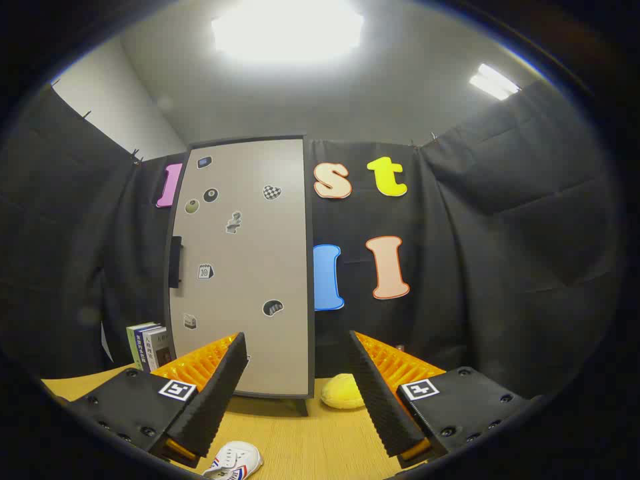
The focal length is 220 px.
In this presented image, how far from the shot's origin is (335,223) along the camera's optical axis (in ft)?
3.478

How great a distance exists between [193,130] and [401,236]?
9.021 ft

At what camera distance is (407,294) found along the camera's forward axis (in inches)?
38.60

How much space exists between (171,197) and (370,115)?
2135 millimetres

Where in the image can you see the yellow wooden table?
[309,446]

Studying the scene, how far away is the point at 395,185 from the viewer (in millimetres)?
1060

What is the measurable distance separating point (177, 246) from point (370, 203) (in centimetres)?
88.8

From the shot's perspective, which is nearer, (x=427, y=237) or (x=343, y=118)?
(x=427, y=237)

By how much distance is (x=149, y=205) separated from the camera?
0.941 m

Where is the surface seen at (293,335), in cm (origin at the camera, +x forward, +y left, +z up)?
(45.3, 5.7, -25.0)

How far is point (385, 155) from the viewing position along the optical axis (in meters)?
1.093

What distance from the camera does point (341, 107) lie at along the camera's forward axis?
1891 mm

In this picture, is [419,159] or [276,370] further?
[419,159]

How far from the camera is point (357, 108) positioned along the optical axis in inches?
74.64

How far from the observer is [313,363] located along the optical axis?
44.0 cm

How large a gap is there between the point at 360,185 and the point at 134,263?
4.293 feet

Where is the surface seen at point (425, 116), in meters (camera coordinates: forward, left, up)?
(1.857, -1.207, 1.588)

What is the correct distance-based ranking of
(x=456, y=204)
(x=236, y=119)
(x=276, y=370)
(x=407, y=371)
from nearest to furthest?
(x=407, y=371)
(x=276, y=370)
(x=456, y=204)
(x=236, y=119)
